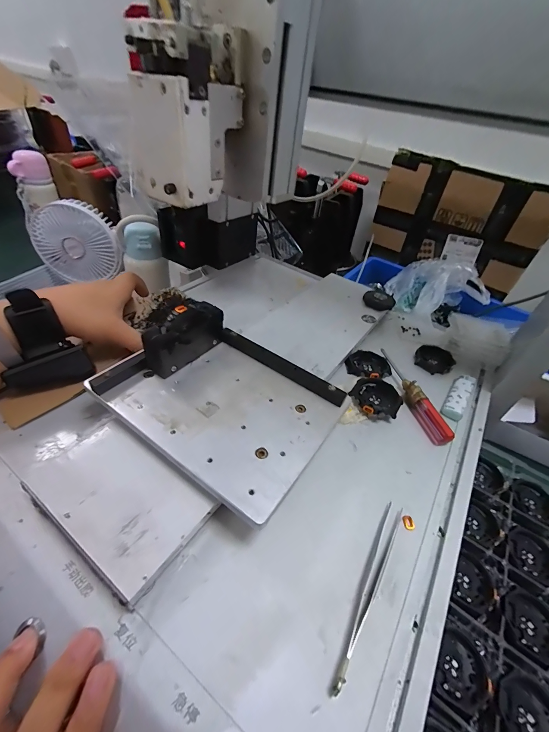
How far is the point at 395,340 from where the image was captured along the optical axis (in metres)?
0.462

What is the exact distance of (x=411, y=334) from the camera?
1.538ft

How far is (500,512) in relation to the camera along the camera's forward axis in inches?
14.03

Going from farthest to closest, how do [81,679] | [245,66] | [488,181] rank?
[488,181], [245,66], [81,679]

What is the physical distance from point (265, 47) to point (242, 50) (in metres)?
0.021

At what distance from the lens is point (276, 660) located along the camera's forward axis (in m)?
0.186

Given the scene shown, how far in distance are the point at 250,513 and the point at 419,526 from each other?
148 mm

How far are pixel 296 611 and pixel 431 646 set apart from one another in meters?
0.089

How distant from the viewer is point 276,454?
0.245m

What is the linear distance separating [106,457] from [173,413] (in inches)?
2.35

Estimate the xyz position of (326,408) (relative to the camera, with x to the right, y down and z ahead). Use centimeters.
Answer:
(4.8, 3.9, 28.6)

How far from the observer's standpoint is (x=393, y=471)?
292mm

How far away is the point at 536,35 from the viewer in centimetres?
31.4

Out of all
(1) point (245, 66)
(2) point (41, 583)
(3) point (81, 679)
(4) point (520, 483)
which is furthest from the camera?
(4) point (520, 483)

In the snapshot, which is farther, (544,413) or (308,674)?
(544,413)

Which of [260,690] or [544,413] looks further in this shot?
[544,413]

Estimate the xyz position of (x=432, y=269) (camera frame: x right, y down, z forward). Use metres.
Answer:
(0.373, -0.227, 0.731)

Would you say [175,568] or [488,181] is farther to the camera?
[488,181]

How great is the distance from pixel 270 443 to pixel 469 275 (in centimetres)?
70.2

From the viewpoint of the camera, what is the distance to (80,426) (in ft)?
0.939

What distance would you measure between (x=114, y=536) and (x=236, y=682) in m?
0.111

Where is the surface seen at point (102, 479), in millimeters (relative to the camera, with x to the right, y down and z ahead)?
(-129, 85, 232)

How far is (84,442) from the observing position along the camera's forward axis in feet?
0.846
